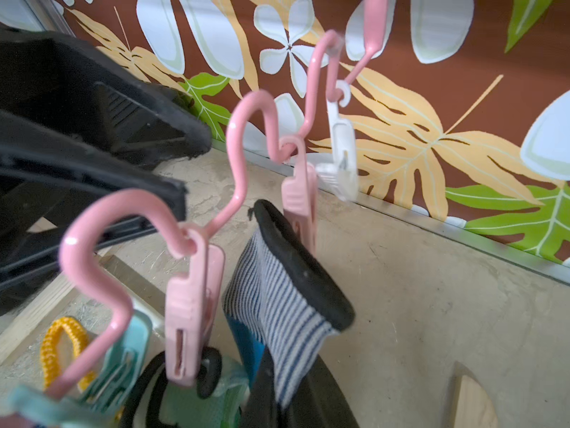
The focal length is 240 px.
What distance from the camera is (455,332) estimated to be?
25.0 cm

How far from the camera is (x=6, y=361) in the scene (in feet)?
0.814

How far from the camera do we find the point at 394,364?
0.779ft

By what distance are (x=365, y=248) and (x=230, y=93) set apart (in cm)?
29.1

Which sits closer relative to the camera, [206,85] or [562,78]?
[562,78]

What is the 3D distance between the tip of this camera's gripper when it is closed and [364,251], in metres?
0.232

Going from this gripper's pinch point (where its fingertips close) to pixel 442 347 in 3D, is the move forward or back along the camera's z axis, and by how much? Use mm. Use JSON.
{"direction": "forward", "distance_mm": 149}

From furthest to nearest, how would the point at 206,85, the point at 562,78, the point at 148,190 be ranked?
1. the point at 206,85
2. the point at 562,78
3. the point at 148,190

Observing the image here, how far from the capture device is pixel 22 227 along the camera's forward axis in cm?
8.8

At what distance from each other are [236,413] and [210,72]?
0.386 m

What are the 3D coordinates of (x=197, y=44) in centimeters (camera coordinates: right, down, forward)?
(-12.3, -22.2, 33.3)

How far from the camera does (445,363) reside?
0.236 m

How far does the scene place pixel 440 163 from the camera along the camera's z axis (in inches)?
11.37

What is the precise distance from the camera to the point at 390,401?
0.222 m

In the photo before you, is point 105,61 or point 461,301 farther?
point 461,301

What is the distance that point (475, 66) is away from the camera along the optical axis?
0.696 ft

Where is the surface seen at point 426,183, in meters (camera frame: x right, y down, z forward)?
(0.185, -0.037, 0.317)

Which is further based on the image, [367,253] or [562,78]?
[367,253]

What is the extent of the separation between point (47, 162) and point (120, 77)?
74 mm

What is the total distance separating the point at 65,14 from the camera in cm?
42.1

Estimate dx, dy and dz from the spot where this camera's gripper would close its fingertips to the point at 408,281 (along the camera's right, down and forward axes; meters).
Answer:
(0.144, 0.022, 0.185)

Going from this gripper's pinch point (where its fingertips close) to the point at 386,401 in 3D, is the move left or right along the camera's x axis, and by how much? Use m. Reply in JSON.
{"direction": "right", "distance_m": 0.095}

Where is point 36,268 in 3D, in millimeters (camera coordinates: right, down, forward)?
(-89, 18, 83)

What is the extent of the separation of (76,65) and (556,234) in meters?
0.458

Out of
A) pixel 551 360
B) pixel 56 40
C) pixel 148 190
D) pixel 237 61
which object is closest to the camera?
pixel 148 190

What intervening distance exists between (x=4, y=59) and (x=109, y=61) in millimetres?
40
